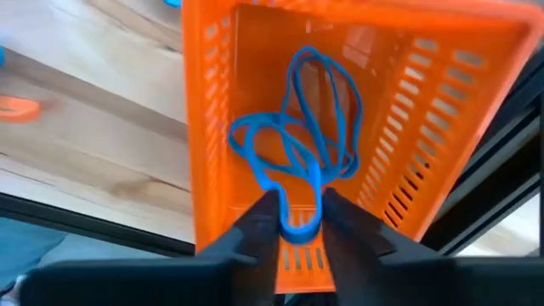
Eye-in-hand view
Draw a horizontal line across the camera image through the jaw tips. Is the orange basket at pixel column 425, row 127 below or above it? above
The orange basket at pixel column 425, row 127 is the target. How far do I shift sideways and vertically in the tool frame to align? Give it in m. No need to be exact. 0.06 metres to the right; 0.02 metres up
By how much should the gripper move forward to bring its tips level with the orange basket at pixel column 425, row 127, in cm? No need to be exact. 3 centimetres
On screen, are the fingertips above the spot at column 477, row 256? yes
